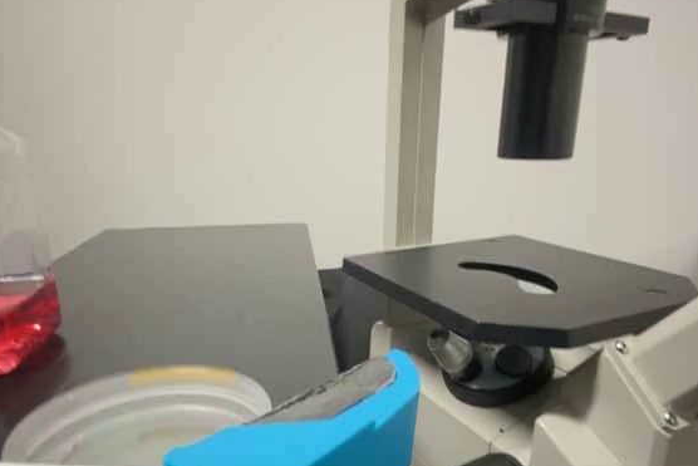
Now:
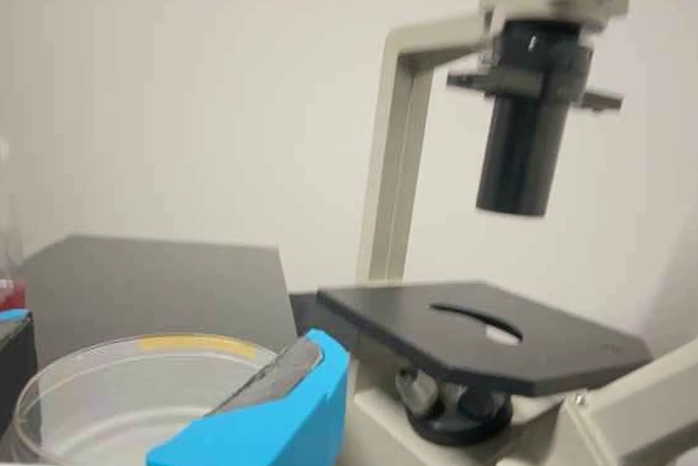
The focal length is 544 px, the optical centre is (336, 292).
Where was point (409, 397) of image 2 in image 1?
[443, 359]
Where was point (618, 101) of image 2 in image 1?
[644, 21]
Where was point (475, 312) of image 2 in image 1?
[506, 266]
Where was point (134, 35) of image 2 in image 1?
[148, 24]
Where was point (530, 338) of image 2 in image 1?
[565, 288]
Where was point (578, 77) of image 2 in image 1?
[595, 1]
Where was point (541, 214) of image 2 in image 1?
[568, 156]
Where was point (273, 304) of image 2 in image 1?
[302, 284]
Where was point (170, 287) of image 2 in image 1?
[199, 270]
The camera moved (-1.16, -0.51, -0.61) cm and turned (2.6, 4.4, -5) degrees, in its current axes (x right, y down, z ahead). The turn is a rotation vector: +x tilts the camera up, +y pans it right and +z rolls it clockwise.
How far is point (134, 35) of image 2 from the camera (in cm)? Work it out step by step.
Match in image 1: (148, 24)
Lens distortion: small
With the camera's turn undone = (148, 24) rotated by (-2.6, -4.4, 5) degrees = (128, 30)
Disparity in x = 128 - 134 = -6 px, too small to triangulate
Depth ~ 98.9 cm
